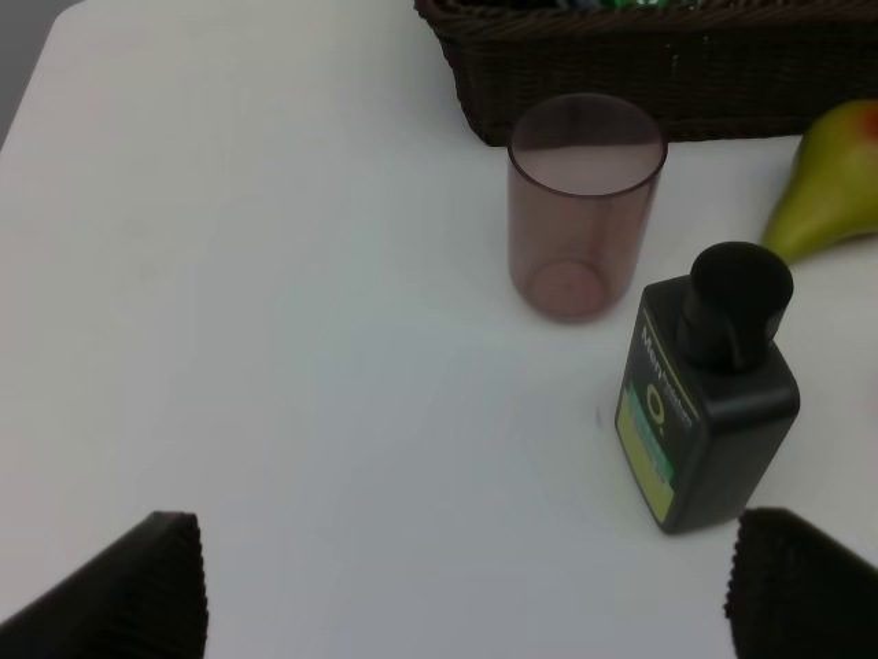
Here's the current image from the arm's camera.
Relative to the gripper's current aim, how far over and up or down is the dark basket seen at (659, 70)? (Unit: cm) Roughly is fine. Digits only. Positive means left and up.
[-11, 3]
Tell me which way, left or right, the TCP should go for the cup seen at (586, 206).
right
If the end effector travels 32 cm straight along where it's pointed, does it stop short of the pump bottle seen at (707, 398)? True or false?
false
How much does the wrist need to advance for the fingertips to be even with the pear seen at (830, 180)? (Unit: cm) Roughly is fine. Digits only.
29
On which side, left or right, of the fingers is the pear seen at (830, 180)?
right
do i go right to grab the pump bottle seen at (707, 398)? True or false?
true
how far is the dark basket seen at (659, 70) in front of gripper along the direction its pointing
(Unit: cm) Roughly is fine. Digits only.
34
